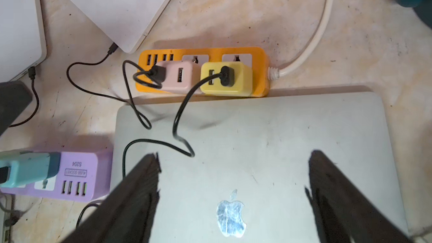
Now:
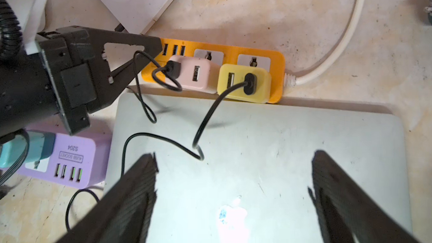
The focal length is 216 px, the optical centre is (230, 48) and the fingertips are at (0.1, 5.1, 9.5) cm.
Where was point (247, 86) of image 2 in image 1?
[222, 77]
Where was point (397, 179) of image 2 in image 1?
[383, 154]
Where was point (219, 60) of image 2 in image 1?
[204, 62]
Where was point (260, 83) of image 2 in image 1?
[237, 74]
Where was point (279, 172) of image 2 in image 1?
[270, 162]
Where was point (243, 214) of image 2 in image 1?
[240, 207]
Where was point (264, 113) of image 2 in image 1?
[251, 106]
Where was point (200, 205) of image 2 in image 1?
[199, 203]
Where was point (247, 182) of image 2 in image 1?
[241, 175]
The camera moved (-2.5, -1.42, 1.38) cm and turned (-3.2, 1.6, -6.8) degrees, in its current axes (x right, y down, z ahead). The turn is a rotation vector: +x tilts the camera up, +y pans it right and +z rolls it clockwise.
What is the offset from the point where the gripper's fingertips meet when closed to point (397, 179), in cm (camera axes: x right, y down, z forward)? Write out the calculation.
In image 1: (383, 154)
Lens distortion: small
Without the rotation = (383, 154) rotated by (3.2, -1.6, 6.8) degrees = (358, 154)
Disparity in x = 358 - 397 = -39 px
Pixels from centre = 358 - 230 = 128 px
Depth = (focal length · move right - pixels from centre · move ahead) / disparity = (216 · (-2.5) - 128 · 1.38) / (-39) = (-540 - 176.64) / (-39) = -716.64 / (-39) = 18.4 cm
Right of the camera ≈ 14.3 cm
Down from the camera ≈ 10.4 cm
From the fingertips = (right, down, depth) - fingertips = (14.3, 10.4, 18.4) - (0.1, 5.1, 9.5) = (14.2, 5.3, 8.9) cm
Between the fingers? no
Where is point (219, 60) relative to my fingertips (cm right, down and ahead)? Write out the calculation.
In image 1: (204, 62)
Lens distortion: small
Without the rotation = (204, 62) rotated by (3.2, -1.6, 6.8) degrees = (197, 46)
Disparity in x = 197 - 219 = -22 px
Pixels from centre = 197 - 230 = -33 px
Depth = (focal length · move right - pixels from centre · move ahead) / disparity = (216 · (-2.5) - (-33) · 1.38) / (-22) = (-540 - (-45.54)) / (-22) = -494.46 / (-22) = 22.5 cm
Right of the camera ≈ -1.2 cm
Down from the camera ≈ 1.1 cm
From the fingertips = (right, down, depth) - fingertips = (-1.2, 1.1, 22.5) - (0.1, 5.1, 9.5) = (-1.3, -4.0, 13.0) cm
Between the fingers? no
